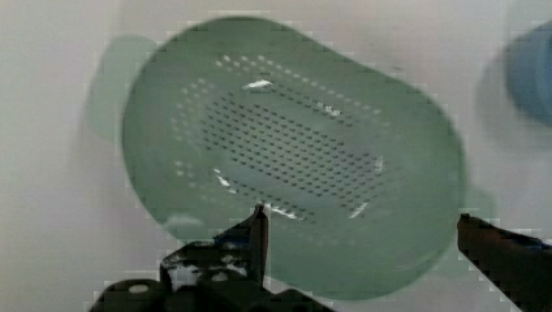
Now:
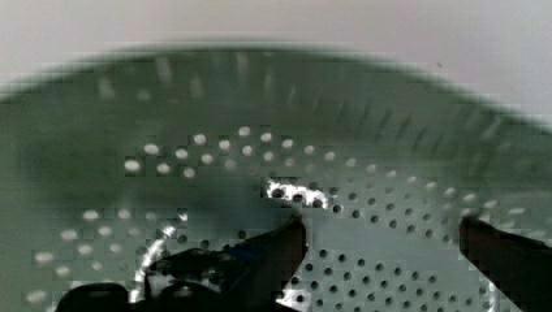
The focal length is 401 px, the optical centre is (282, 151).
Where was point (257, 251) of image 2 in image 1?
on the gripper
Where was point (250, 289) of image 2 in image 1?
on the gripper
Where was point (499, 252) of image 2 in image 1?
on the gripper
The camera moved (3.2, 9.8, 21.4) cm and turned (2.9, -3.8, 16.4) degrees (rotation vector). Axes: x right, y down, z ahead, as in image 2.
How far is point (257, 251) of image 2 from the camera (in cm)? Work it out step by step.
Same point in image 1: it moves with the camera, so can't triangulate
Depth ≈ 12.0 cm
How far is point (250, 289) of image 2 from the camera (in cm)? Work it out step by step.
Same point in image 1: it moves with the camera, so can't triangulate
Depth ≈ 10.1 cm
